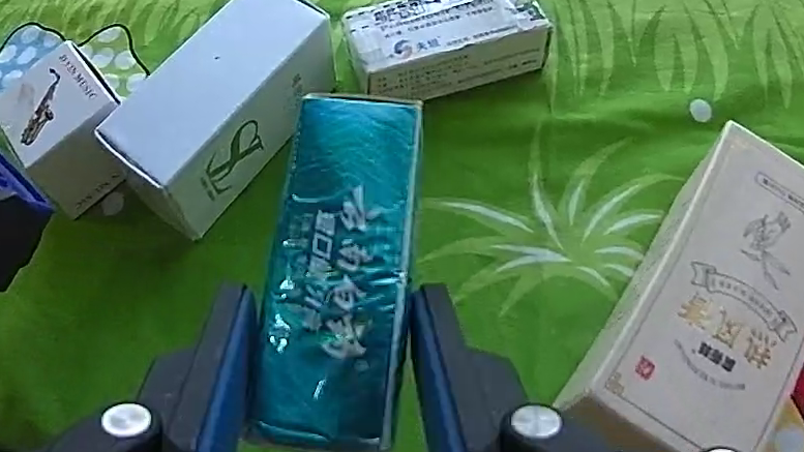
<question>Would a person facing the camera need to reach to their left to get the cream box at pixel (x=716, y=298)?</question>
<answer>yes</answer>
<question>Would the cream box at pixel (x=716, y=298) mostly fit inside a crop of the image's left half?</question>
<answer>no</answer>
